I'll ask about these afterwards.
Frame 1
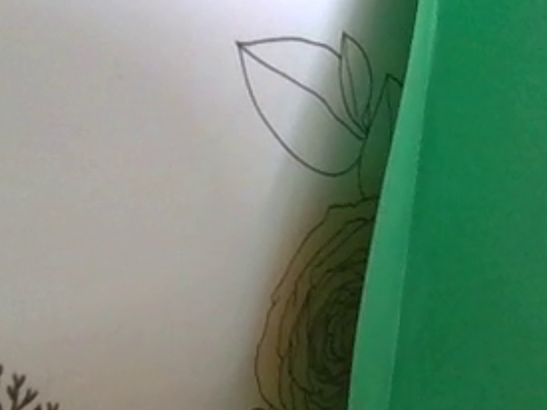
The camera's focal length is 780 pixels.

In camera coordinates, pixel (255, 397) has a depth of 9.5 cm.
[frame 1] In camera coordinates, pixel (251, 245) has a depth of 9.0 cm.
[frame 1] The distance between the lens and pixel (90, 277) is 7.4 cm.
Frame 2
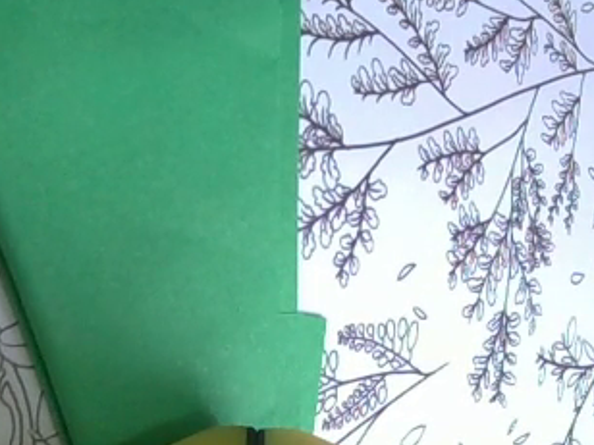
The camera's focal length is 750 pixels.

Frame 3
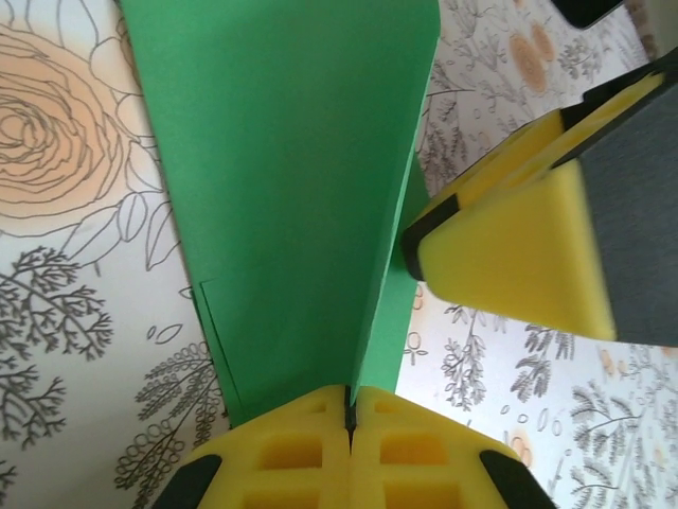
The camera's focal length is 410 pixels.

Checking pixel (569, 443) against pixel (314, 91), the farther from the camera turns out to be pixel (569, 443).
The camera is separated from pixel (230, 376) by 9.3 cm.
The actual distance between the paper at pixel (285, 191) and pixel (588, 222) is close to 7.0 cm.
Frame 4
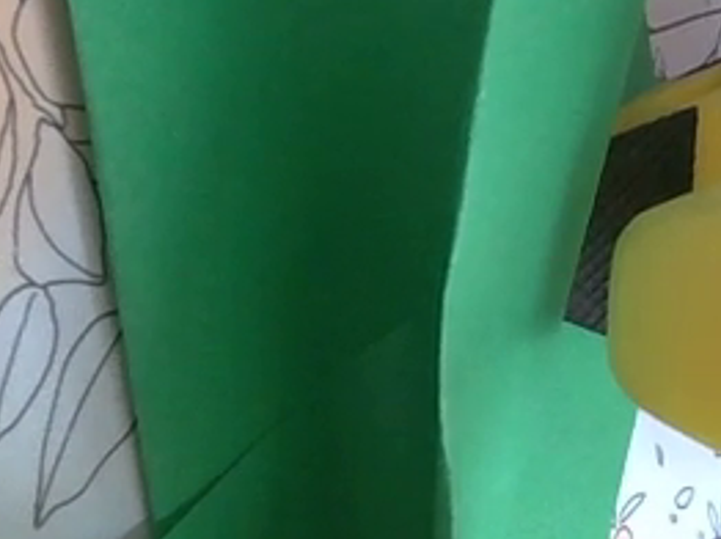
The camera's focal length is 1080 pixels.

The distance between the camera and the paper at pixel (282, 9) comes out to 9.2 cm.
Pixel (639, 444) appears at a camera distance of 14.2 cm.
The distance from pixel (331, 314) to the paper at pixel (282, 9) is 2.7 cm.
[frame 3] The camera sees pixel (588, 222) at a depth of 7.5 cm.
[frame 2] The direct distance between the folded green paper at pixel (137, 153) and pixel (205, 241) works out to 1.5 cm.
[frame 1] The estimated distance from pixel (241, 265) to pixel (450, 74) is 3.6 cm.
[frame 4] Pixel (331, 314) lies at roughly 9.6 cm from the camera.
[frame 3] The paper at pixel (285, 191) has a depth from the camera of 10.9 cm.
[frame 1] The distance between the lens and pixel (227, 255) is 8.8 cm.
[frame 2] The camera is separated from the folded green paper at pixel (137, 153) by 8.8 cm.
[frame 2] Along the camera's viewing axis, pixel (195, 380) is 9.4 cm out.
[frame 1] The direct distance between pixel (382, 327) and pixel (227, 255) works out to 2.5 cm.
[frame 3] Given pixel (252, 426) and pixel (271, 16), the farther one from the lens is pixel (271, 16).
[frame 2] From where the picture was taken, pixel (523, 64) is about 15.1 cm away.
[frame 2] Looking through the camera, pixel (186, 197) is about 9.3 cm away.
